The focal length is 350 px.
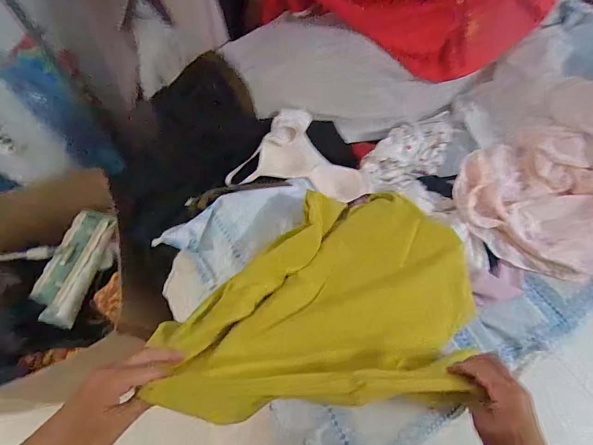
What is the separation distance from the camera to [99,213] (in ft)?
4.060

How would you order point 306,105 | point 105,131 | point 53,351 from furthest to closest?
point 105,131 > point 53,351 > point 306,105

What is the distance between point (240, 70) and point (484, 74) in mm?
699

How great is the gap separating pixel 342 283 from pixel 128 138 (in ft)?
3.241

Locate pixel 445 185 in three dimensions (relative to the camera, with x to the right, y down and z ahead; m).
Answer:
(0.344, -0.086, 0.800)

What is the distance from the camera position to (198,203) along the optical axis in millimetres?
745

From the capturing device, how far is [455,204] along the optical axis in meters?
0.763

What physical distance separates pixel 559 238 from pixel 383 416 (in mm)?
551

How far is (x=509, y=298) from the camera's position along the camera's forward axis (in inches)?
28.71

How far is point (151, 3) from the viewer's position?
905 mm

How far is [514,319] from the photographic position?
28.05 inches

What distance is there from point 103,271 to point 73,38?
2.441 feet

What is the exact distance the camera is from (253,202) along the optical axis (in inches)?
28.54

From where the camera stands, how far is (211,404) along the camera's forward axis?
0.348m

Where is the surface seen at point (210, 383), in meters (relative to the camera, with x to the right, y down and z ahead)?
(-0.087, 0.163, 0.350)

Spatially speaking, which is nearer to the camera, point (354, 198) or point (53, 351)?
point (354, 198)

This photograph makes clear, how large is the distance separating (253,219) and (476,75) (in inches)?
30.56

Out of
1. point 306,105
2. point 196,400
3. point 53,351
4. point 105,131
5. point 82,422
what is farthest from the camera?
point 105,131

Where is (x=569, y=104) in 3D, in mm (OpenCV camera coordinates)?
(659, -285, 835)

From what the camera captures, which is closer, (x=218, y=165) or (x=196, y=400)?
(x=196, y=400)

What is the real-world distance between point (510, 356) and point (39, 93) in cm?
144.0

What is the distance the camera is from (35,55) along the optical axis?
1.032 meters

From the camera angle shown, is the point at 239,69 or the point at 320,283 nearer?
the point at 320,283
